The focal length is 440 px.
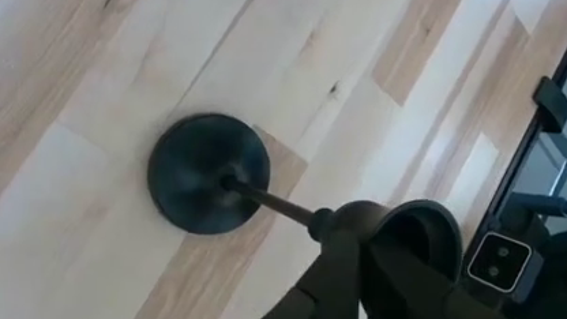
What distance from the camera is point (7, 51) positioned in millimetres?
206

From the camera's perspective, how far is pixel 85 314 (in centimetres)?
23.4

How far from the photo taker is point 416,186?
1.101ft

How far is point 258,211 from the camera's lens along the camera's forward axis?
27.3cm

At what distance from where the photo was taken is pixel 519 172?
15.51 inches

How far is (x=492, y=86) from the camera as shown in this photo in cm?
36.4

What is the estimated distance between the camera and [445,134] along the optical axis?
0.34m

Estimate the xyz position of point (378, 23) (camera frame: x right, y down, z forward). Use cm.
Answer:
(6.5, -9.2, 29.9)

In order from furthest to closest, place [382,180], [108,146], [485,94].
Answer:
[485,94], [382,180], [108,146]

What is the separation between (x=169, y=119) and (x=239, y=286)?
0.11 m

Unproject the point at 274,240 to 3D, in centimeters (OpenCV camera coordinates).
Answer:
(-0.5, 5.2, 28.1)

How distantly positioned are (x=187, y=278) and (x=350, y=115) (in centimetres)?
14.7

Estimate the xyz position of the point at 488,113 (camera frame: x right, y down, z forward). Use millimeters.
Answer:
(176, -39, 365)

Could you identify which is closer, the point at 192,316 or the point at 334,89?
the point at 192,316

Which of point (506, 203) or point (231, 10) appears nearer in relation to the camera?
point (231, 10)

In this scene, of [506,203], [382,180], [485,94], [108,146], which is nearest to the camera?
[108,146]

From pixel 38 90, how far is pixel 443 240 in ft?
0.63

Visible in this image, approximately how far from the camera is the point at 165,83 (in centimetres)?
23.9

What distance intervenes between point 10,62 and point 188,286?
14.4 centimetres

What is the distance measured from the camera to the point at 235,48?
0.25 metres

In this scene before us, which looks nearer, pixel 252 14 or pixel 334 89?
pixel 252 14

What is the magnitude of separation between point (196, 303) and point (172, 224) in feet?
0.17
